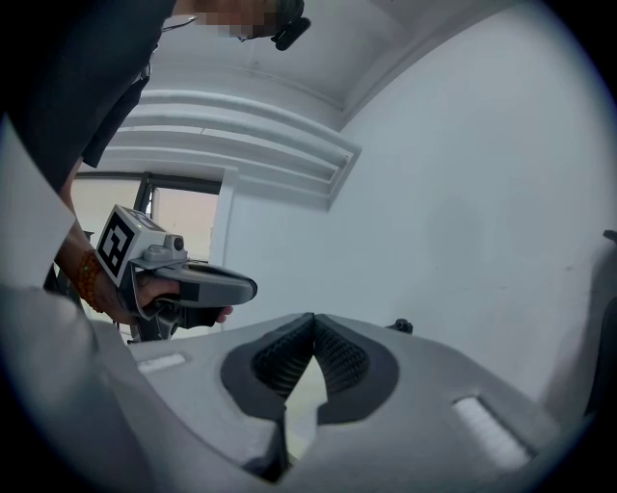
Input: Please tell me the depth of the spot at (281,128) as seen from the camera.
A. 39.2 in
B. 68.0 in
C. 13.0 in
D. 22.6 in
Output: A
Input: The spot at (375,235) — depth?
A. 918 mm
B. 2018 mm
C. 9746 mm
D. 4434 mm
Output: A
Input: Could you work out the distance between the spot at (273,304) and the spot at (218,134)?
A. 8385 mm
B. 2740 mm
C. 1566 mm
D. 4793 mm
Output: C
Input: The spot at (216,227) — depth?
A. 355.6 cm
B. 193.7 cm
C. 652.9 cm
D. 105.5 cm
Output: D
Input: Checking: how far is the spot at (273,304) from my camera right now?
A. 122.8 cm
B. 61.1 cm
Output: A
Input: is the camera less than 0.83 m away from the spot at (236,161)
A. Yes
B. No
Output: B
